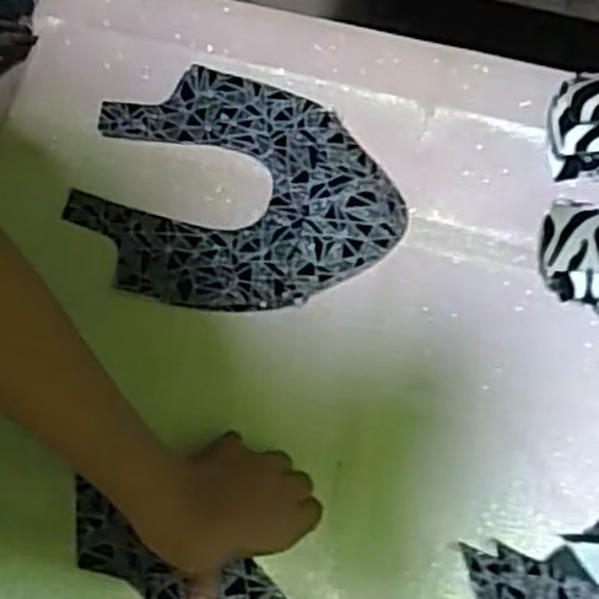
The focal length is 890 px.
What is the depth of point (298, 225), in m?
0.66
